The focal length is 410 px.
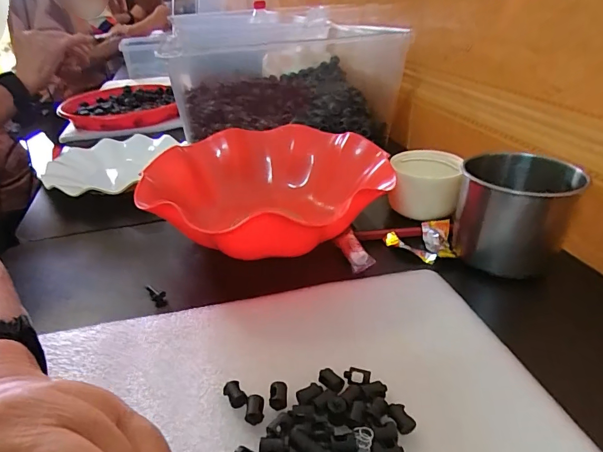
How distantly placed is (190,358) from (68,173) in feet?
1.281

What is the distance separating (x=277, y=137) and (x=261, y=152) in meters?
0.025

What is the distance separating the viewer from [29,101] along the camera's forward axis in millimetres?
581

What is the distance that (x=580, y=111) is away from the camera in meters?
0.344

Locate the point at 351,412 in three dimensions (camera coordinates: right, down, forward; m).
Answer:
(0.025, 0.096, 0.212)

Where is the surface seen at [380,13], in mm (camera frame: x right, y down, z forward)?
(132, -362, 725)

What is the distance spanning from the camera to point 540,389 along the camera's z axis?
233 millimetres

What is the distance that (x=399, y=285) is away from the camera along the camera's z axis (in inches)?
12.53

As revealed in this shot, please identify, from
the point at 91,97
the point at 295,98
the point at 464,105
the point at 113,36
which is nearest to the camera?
the point at 464,105

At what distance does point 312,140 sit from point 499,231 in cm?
21.9

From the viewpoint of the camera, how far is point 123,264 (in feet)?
1.180

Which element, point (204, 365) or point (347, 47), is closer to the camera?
point (204, 365)

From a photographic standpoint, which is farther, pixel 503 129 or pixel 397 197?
pixel 503 129

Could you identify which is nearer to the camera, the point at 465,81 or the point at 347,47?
the point at 465,81

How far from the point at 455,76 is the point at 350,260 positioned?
265 millimetres

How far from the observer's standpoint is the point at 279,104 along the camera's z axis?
642mm

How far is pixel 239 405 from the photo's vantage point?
22.2cm

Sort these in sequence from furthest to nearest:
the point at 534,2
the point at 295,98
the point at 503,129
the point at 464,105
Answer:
1. the point at 295,98
2. the point at 464,105
3. the point at 503,129
4. the point at 534,2

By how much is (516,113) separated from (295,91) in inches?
13.04

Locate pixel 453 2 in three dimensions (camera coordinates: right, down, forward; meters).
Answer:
(0.166, -0.247, 0.477)

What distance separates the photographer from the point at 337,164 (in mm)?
435

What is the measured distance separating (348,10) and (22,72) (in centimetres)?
54.2

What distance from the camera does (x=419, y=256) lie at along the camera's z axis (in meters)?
0.363
